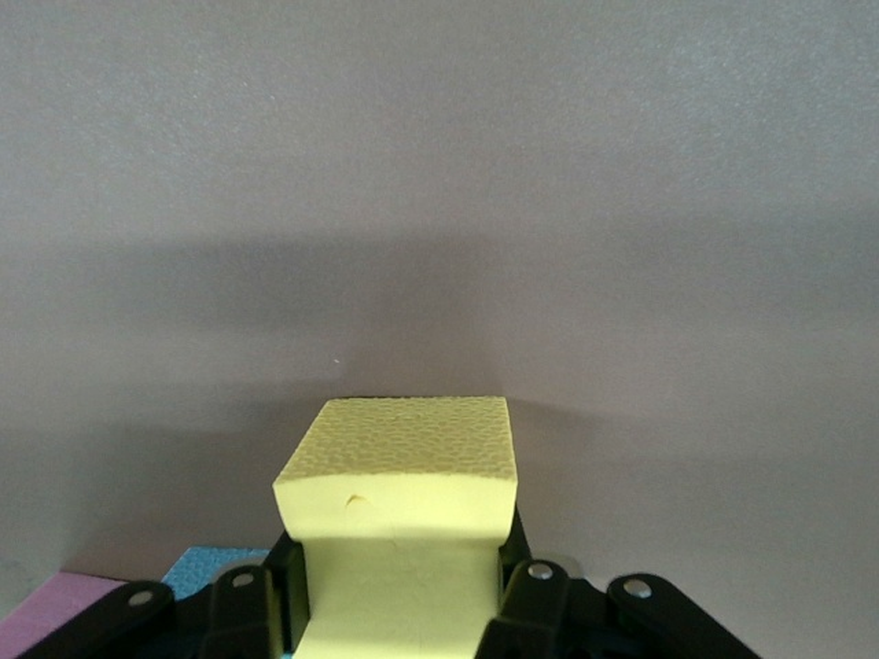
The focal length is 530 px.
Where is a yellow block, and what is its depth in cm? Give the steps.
Pixel: (394, 493)
Endpoints: (286, 529), (509, 527)
Apparent size = √((509 - 286)² + (529 - 527)²) = 223 px
Actual size ≈ 5.4 cm
Depth = focal length × actual size / apparent size = 530 × 5.4 / 223 = 12.8 cm
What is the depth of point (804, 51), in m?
0.141
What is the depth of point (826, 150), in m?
0.147
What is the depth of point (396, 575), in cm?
12.8
